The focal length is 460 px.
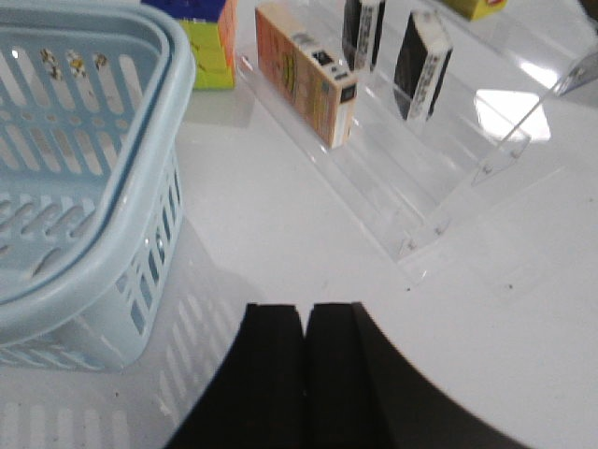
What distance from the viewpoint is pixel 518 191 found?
0.456m

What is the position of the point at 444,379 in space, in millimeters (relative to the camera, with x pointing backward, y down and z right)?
(-350, 125, 112)

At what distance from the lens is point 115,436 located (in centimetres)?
32.5

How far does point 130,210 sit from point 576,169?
451 mm

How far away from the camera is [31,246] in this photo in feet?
1.312

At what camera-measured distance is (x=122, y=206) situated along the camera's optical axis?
20.7 centimetres

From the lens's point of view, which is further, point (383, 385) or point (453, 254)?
point (453, 254)

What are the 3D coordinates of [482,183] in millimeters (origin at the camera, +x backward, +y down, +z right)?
(-460, -30, 186)

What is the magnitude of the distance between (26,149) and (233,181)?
181 millimetres

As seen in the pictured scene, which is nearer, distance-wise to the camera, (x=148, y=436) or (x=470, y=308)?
(x=148, y=436)

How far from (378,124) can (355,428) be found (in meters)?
0.451

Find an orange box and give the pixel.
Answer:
[304,70]

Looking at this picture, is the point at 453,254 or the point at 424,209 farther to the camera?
the point at 424,209

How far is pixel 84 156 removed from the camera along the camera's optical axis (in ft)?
1.335

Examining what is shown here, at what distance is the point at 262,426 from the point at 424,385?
0.030 meters

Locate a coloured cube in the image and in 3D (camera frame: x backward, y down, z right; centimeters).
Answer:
[207,32], at (-46.3, -18.1, -8.8)

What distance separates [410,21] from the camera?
371mm

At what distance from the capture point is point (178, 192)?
38.7 centimetres

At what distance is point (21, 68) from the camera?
13.32 inches
